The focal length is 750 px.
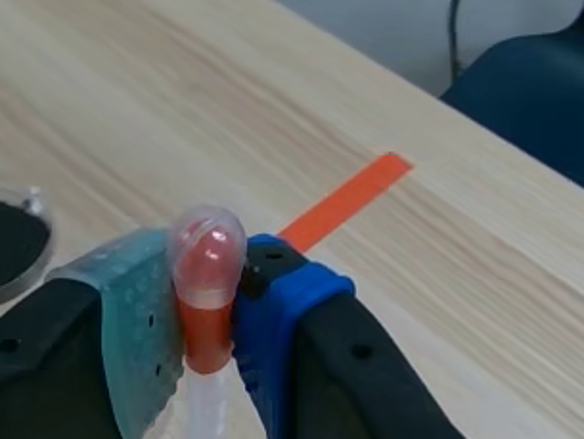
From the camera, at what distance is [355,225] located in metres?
0.432

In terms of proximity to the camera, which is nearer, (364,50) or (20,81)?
(20,81)

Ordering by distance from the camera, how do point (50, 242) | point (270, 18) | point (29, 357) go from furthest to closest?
point (270, 18)
point (50, 242)
point (29, 357)

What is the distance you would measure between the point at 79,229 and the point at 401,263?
18.0 cm

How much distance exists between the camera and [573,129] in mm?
924

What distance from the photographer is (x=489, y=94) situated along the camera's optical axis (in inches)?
38.18

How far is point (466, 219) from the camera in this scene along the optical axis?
0.440m

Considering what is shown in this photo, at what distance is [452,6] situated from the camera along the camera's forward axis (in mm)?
926

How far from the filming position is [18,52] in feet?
1.681

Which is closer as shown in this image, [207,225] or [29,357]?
[29,357]

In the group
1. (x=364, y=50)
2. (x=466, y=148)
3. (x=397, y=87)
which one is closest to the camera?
(x=466, y=148)

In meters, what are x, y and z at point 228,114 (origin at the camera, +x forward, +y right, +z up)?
(0.486, -0.041, 0.068)

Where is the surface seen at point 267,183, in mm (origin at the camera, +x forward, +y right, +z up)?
(449, -15, 21)

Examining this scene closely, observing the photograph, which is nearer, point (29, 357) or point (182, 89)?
point (29, 357)

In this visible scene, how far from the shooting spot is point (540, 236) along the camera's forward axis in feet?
1.429

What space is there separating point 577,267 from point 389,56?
2.600 feet

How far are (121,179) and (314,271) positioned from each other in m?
0.355

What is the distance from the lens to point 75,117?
0.475 metres

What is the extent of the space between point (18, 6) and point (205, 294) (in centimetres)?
50.4

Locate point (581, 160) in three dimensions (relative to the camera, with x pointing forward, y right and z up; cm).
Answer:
(89.8, 34.3, 7.0)

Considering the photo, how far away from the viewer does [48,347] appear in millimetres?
86

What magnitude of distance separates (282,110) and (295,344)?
0.404 meters

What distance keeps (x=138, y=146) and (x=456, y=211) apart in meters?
0.196
